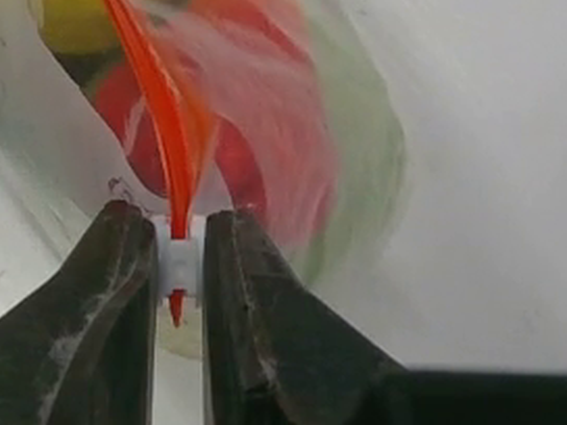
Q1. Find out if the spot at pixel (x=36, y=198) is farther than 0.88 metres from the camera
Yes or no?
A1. No.

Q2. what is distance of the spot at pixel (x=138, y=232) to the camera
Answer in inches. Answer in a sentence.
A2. The z-distance from the camera to the spot at pixel (x=138, y=232) is 5.0 inches.

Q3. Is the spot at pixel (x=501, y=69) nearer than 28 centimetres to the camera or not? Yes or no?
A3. No.

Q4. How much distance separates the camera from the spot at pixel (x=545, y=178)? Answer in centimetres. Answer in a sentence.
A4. Looking through the camera, the spot at pixel (x=545, y=178) is about 40.8 centimetres away.

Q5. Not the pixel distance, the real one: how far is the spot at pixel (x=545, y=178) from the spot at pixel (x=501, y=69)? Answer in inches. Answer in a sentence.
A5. Taking depth into account, the spot at pixel (x=545, y=178) and the spot at pixel (x=501, y=69) are 2.0 inches apart.

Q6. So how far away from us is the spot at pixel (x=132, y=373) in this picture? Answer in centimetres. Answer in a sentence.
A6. Measured from the camera, the spot at pixel (x=132, y=373) is 10.6 centimetres away.

